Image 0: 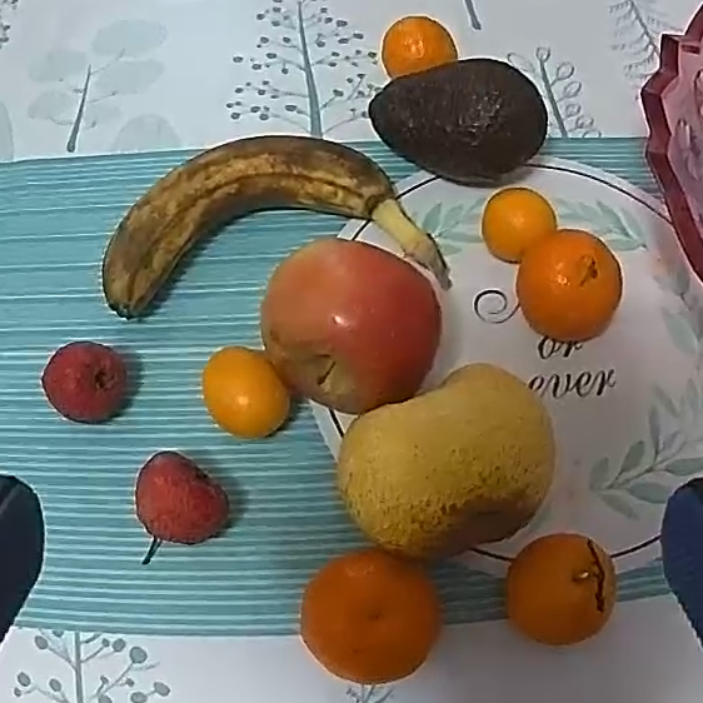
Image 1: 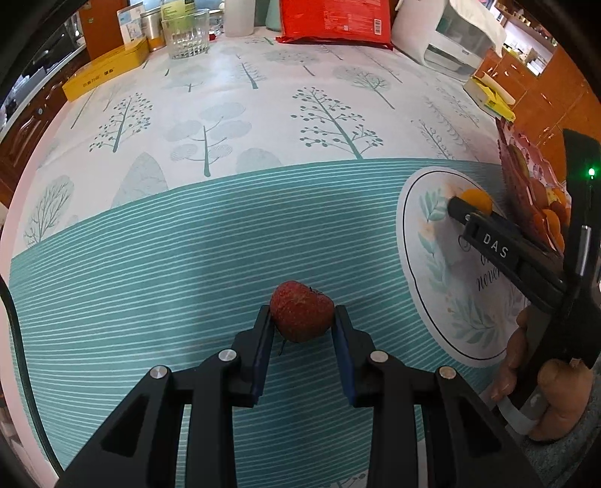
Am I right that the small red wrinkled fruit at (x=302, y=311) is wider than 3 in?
no

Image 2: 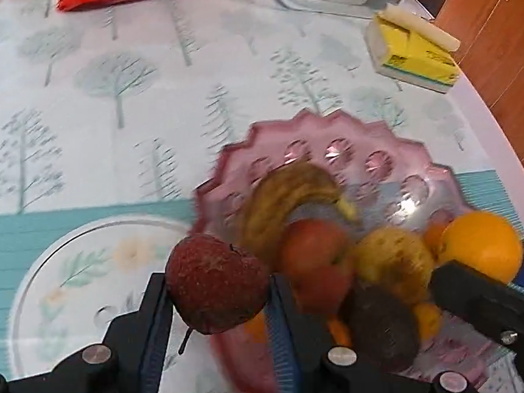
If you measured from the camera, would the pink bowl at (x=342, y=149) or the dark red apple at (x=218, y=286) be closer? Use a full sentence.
In this photo, of the pink bowl at (x=342, y=149) and the dark red apple at (x=218, y=286), the one closer to the camera is the dark red apple.

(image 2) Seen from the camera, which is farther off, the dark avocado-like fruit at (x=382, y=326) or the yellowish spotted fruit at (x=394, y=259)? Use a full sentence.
Checking the dark avocado-like fruit at (x=382, y=326) against the yellowish spotted fruit at (x=394, y=259), the farther from the camera turns out to be the yellowish spotted fruit.

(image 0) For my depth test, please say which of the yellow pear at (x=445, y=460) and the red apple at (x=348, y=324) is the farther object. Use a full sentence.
Depth comparison of the yellow pear at (x=445, y=460) and the red apple at (x=348, y=324): the farther is the red apple.

